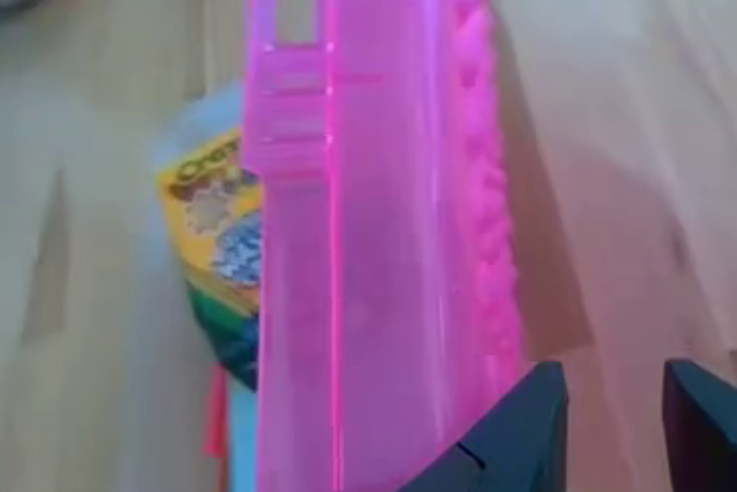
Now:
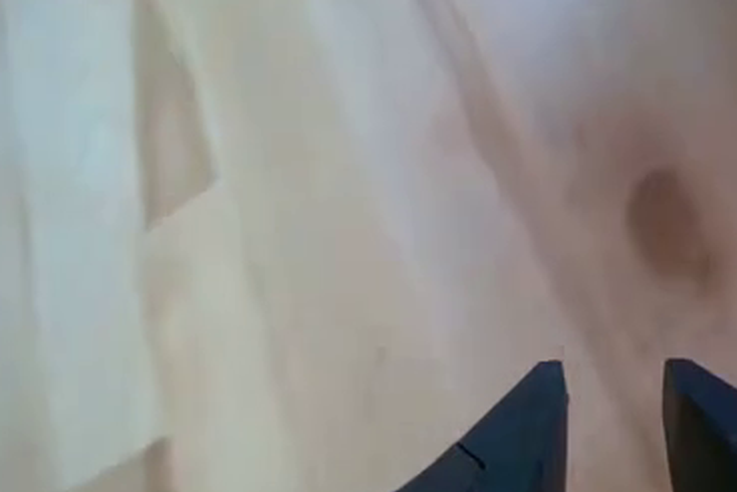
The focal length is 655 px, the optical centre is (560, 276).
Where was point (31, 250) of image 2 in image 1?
out of view
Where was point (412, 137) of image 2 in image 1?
[164, 334]
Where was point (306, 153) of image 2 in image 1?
[112, 325]
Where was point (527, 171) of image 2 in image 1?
[207, 375]
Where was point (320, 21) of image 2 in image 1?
[143, 238]
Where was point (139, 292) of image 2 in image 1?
[6, 386]
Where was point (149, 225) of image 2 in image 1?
[22, 344]
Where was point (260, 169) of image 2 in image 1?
[87, 327]
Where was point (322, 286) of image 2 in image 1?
[97, 413]
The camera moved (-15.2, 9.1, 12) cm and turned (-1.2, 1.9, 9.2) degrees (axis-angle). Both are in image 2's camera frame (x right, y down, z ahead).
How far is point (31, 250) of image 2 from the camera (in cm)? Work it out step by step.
In image 1: out of view, so can't triangulate
Depth by eye ~ 22.9 cm
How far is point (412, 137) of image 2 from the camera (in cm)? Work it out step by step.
In image 1: (164, 334)
Lens distortion: small
Corrected for the turn = (164, 334) rotated by (1.2, -1.9, -9.2) degrees = (149, 387)
Disparity in x = 149 - 412 = -263 px
Pixels from centre = 149 - 560 = -411 px
Depth = (focal length * move right - pixels from centre * move ahead) / disparity = (655 * (-15.2) - (-411) * 12) / (-263) = (-9956 - (-4932)) / (-263) = -5024 / (-263) = 19.1 cm
